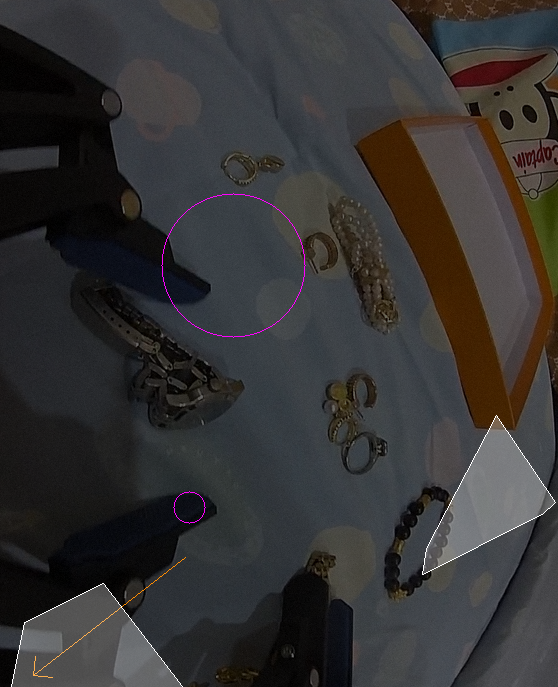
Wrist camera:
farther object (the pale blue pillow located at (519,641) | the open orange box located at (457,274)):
pale blue pillow
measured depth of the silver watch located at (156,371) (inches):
4.3
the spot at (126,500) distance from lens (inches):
4.1
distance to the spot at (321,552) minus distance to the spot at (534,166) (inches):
-8.8
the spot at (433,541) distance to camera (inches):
7.7
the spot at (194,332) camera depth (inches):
5.0
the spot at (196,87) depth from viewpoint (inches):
5.4
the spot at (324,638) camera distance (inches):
4.2
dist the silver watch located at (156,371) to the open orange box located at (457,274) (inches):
6.4
